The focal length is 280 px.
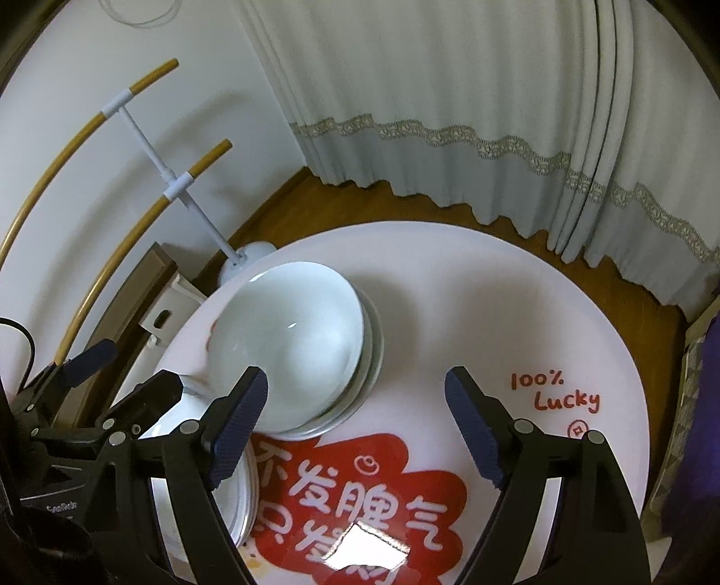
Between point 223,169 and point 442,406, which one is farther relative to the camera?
point 223,169

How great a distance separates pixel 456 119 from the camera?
0.79 m

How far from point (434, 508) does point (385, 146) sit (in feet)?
4.04

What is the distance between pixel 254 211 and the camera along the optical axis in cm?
153.3

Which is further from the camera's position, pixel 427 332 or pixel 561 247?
pixel 561 247

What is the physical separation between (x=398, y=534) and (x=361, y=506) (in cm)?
3.8

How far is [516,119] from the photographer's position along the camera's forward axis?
0.65m

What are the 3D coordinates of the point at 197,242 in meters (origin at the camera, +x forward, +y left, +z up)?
(1.314, 0.840, 0.295)

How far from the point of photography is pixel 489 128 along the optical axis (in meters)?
0.72

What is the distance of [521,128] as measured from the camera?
657 millimetres

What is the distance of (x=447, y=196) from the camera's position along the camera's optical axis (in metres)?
1.14

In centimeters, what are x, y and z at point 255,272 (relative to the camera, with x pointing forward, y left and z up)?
(33.7, 12.4, 3.1)

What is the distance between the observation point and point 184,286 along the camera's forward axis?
1.03 m

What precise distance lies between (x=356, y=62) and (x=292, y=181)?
37.28 inches

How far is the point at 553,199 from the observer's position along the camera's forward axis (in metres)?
0.78

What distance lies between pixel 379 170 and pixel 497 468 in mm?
1404

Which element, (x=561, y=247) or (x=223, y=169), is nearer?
(x=561, y=247)
